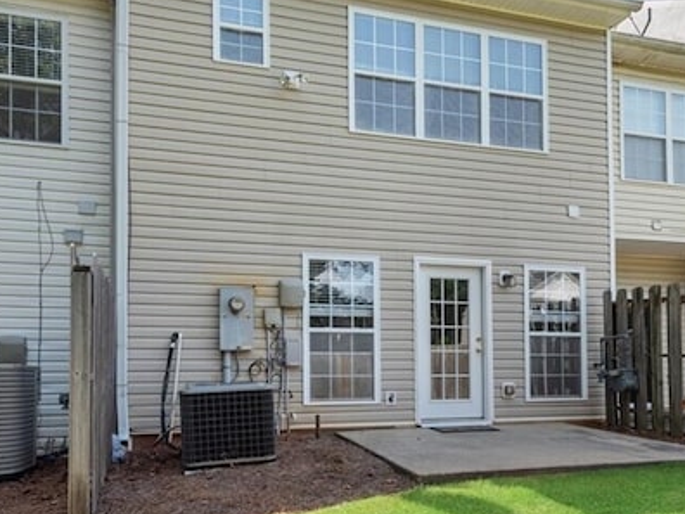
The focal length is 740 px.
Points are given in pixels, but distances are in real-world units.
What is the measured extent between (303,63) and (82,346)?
4393 mm

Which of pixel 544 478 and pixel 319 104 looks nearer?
pixel 544 478

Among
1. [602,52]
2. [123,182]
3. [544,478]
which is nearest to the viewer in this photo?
[544,478]

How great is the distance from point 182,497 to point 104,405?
1.08 meters

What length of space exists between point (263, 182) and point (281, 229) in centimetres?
52

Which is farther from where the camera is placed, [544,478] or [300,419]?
[300,419]

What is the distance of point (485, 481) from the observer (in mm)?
5490

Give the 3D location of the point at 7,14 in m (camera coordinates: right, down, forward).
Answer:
(-3.34, -2.42, 7.46)

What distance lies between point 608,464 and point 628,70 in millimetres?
5853

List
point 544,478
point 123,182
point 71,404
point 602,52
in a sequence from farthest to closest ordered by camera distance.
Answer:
point 602,52 > point 123,182 > point 544,478 > point 71,404

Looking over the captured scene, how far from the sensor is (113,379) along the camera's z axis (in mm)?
6917

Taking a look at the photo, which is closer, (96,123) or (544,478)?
(544,478)

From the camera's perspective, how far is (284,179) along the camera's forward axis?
7.81m

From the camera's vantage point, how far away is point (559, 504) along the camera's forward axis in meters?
4.90

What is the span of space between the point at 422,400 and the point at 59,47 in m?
5.33

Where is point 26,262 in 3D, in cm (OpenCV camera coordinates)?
(-309, 5, 740)

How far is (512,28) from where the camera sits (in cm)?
876

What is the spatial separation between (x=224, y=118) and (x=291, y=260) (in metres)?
1.62

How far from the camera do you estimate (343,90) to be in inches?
317

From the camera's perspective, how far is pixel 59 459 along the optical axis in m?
7.11

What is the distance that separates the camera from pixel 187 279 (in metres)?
7.43

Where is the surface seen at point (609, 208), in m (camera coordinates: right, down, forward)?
(3.34, -0.61, 9.09)

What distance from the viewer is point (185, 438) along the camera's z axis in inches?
242
